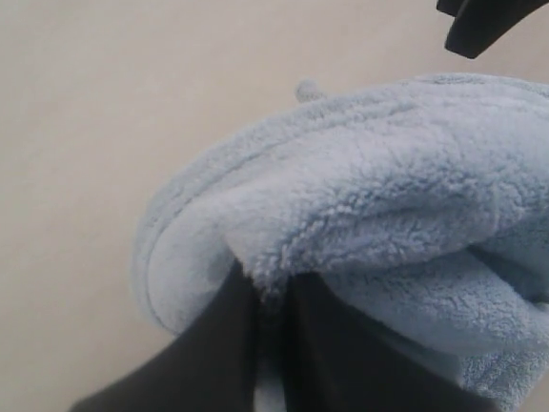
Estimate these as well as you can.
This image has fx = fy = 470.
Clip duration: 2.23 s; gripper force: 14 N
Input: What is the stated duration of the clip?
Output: The clip lasts 2.23 s.
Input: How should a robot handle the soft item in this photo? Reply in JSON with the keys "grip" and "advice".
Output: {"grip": "pinch a fold firmly", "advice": "lift slowly and let the loose fabric hang so it does not snag"}
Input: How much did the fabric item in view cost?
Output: Can't tell from the photo.
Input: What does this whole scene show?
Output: A fluffy, pale blue cloth is bunched up over a plain beige surface. Dark, blurry gripper parts reach in from the bottom and seem to pinch it, and another dark piece pokes in at the top right corner.
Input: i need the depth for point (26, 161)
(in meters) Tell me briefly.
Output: Roughly 0.435 meters.
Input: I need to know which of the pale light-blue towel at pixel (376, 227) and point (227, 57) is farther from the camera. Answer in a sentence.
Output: Point (227, 57) is farther.
